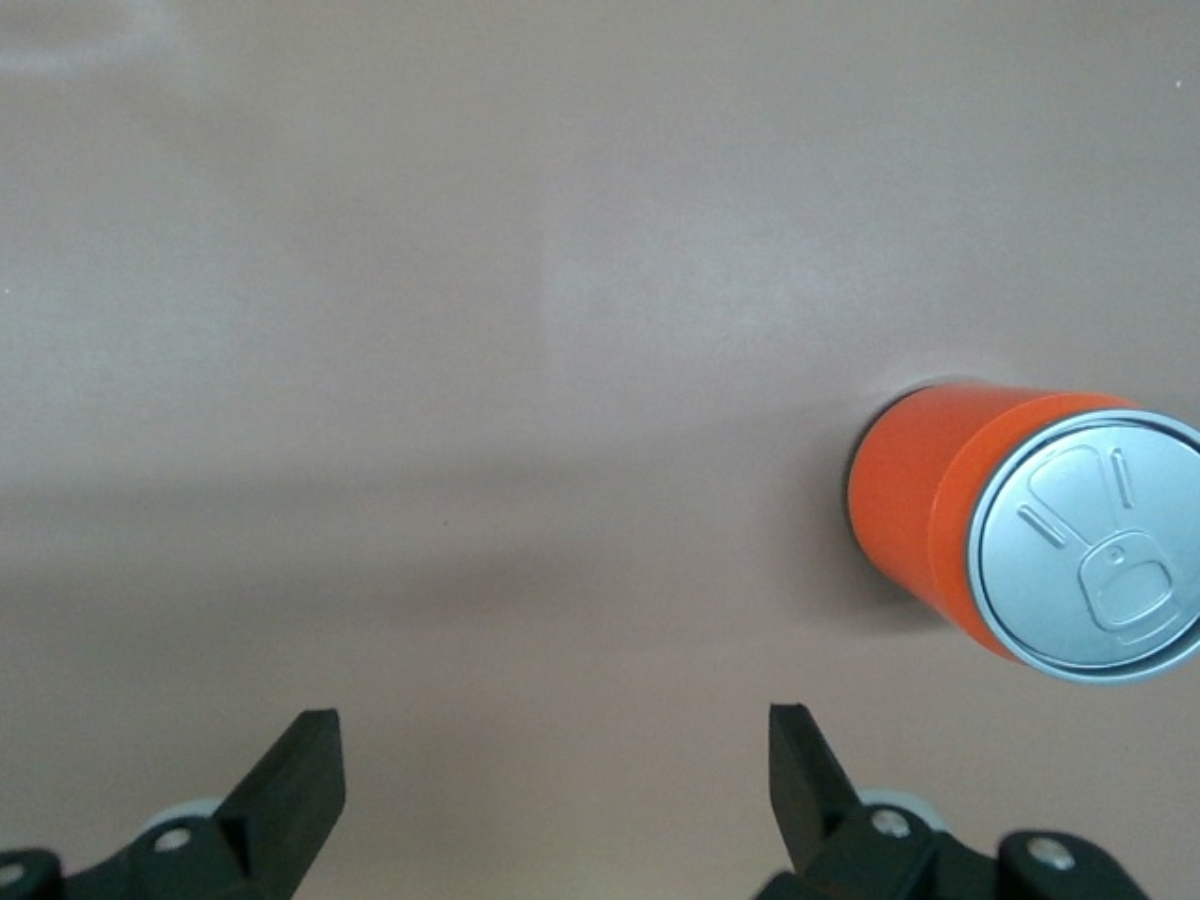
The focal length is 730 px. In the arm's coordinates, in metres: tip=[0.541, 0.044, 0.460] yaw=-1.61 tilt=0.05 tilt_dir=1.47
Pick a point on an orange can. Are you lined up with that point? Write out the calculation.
Orange can: at (1032, 510)
Going straight down, the gripper lands at: (611, 461)
Gap right in the picture ≈ 0.251 m
Gap up in the picture ≈ -0.006 m
Picture right, in the arm's axes = (cos(yaw), sin(yaw)) = (cos(-1.61), sin(-1.61)) = (-0.039, -0.999)
Picture up, in the arm's axes = (-sin(yaw), cos(yaw)) = (0.999, -0.039)
Move = gap right × picture right + gap up × picture up = 0.251 × (-0.039, -0.999) + (-0.006) × (0.999, -0.039) = (-0.016, -0.251) m
New position = tip + move = (0.541, 0.044) + (-0.016, -0.251) = (0.525, -0.207) m
Distance to move = √((-0.016)² + (-0.251)²) = 0.252 m
Lined up (within 0.02 m)? 0.252 ≥ 0.02, so no
